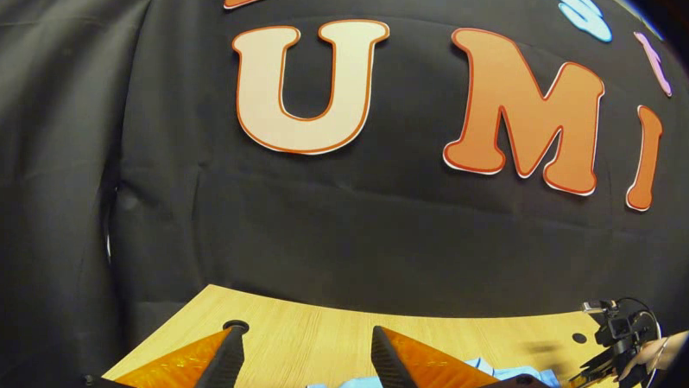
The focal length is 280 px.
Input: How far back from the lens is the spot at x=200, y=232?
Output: Approximately 61.2 centimeters
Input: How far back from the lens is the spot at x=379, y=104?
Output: Approximately 48.4 centimeters
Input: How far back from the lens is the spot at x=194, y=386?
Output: Approximately 6.9 centimeters
